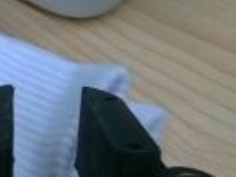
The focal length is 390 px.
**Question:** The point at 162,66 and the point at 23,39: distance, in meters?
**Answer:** 0.07

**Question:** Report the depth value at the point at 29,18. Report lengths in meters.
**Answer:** 0.20

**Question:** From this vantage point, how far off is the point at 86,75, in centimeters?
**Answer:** 18

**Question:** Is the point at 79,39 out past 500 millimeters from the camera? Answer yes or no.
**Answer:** No.

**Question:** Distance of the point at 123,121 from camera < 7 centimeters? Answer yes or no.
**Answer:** No.

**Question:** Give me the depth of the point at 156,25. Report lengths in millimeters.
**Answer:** 215

